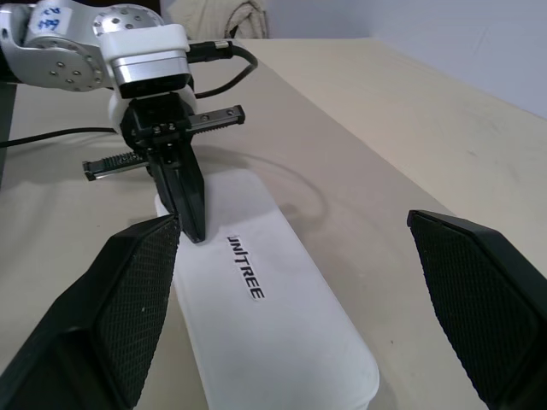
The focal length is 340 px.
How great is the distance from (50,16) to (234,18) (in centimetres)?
108.9

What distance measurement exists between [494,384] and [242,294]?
151mm

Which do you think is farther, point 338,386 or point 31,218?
point 31,218

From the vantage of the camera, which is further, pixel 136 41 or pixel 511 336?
pixel 136 41

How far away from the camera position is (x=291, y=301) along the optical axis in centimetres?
20.4

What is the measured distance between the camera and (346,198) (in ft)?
1.107

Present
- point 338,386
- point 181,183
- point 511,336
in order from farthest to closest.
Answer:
1. point 181,183
2. point 338,386
3. point 511,336

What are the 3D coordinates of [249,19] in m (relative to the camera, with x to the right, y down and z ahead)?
(-0.072, -0.670, 1.211)

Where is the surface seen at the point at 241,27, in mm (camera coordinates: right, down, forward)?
(-100, -646, 1224)

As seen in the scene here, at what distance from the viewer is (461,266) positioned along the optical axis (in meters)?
0.076

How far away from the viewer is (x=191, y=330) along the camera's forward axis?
0.188 meters

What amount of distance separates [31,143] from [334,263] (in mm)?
344

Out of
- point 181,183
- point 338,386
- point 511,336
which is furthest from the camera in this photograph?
point 181,183

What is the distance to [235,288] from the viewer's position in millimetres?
203

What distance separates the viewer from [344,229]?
0.300m

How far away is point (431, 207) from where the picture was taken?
341mm

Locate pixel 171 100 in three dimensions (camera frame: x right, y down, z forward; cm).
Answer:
(-6.9, -7.4, 23.8)

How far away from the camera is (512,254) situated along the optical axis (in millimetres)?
68

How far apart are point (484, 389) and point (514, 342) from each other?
15 millimetres

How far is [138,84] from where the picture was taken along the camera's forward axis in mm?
206

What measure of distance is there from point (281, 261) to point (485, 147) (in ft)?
1.322

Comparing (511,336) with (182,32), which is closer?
(511,336)

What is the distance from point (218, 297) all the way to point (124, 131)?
0.136 meters
